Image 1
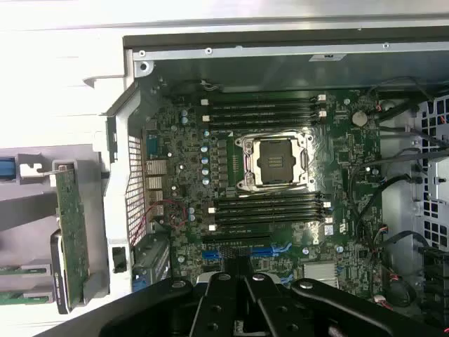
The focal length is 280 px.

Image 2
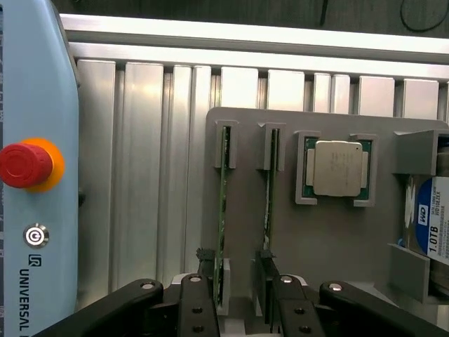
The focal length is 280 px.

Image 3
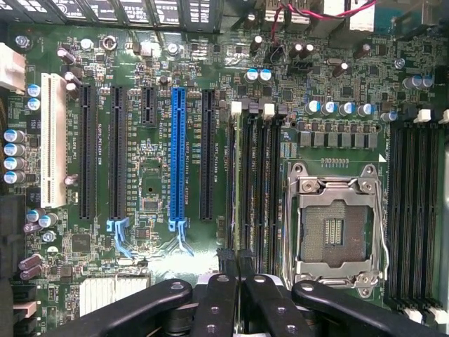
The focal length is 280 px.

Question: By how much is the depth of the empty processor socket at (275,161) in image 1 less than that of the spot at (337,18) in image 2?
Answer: 73.7 cm.

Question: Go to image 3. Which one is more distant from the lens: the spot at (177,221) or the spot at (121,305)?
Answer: The spot at (177,221).

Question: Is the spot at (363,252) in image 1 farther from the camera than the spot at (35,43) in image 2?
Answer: Yes.

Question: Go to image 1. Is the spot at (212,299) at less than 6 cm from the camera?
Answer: No.

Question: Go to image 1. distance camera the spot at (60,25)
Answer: 36.6 cm.

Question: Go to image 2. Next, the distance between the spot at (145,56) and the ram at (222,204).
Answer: 13.8 cm.

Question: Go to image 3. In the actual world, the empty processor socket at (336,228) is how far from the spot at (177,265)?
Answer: 12.0 cm.

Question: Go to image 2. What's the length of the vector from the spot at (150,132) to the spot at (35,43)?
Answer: 9.7 cm.

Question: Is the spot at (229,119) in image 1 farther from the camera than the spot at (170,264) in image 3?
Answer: Yes.

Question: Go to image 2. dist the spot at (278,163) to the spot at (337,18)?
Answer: 115.8 cm.

